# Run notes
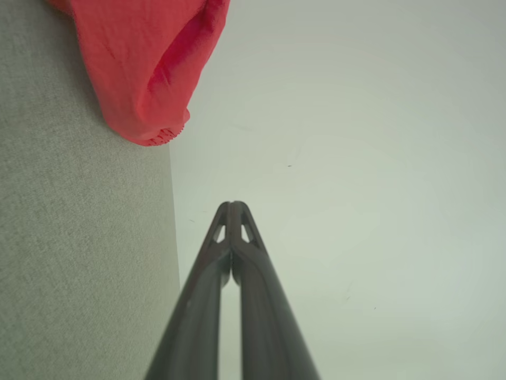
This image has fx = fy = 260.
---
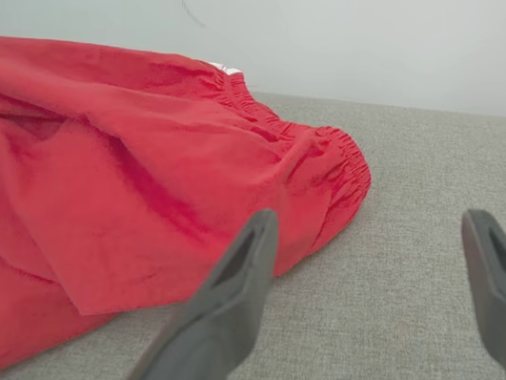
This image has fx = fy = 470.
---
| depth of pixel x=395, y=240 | 26 cm |
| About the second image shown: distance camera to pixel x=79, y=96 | 21 cm |
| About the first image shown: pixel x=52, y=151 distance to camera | 13 cm |
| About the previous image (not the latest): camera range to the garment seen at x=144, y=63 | 13 cm |
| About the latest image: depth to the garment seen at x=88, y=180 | 21 cm |
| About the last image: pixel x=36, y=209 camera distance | 21 cm |
